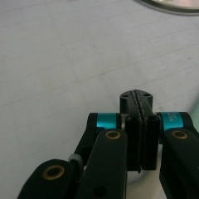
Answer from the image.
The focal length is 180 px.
- less depth (point [21, 39] vs point [136, 176]): point [136, 176]
- d(point [21, 39], point [72, 45]) (inches): 1.7
- depth to point [17, 74] (inches): 5.6
- Euclidean point [113, 53]–point [131, 14] (inches): 2.1
- point [170, 50] → point [17, 74] length (inches): 4.9
- nearer to lens (point [113, 53] / point [131, 14]): point [113, 53]
